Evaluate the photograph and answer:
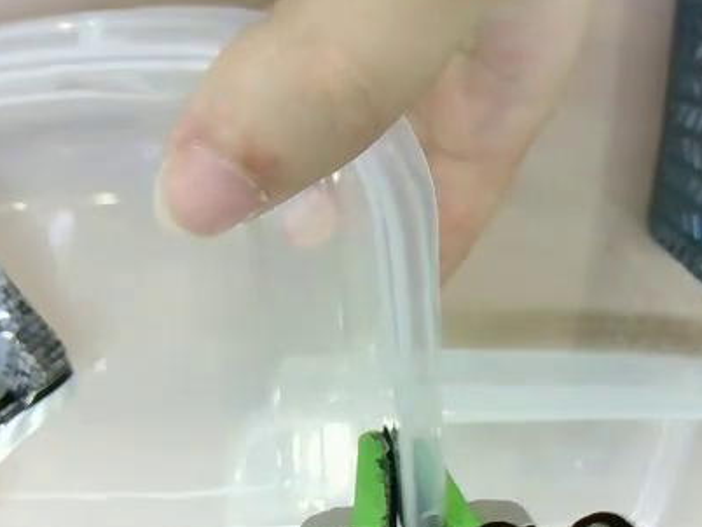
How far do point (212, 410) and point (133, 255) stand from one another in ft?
0.319

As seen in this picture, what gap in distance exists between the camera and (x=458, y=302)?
0.355 m

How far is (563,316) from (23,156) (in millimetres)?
310

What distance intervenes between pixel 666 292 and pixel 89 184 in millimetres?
332

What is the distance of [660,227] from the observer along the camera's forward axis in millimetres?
326

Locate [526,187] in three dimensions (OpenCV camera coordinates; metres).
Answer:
(0.095, -0.043, 0.336)

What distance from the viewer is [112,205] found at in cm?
29.9

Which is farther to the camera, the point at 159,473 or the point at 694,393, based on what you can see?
the point at 159,473

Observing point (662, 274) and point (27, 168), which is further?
point (662, 274)

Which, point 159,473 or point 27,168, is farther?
point 159,473

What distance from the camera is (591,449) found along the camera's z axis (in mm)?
388

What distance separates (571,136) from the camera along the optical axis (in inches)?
12.91

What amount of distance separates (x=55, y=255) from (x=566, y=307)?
287mm

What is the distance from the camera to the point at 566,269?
350 millimetres

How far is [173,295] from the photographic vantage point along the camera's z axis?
31.6cm

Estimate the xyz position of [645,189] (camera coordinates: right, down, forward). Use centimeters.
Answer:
(16.8, -4.6, 33.7)

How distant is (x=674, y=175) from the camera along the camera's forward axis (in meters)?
0.311

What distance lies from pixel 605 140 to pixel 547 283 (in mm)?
89

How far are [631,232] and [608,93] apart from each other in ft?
0.271

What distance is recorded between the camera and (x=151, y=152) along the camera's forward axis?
290 mm

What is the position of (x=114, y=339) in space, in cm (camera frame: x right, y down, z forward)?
(-12.7, 3.9, 32.3)
